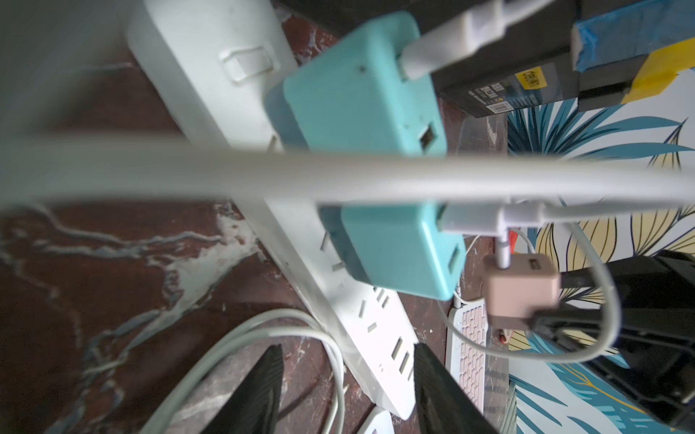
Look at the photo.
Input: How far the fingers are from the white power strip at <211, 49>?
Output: 10.7 cm
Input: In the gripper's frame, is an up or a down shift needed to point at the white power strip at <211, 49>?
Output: up
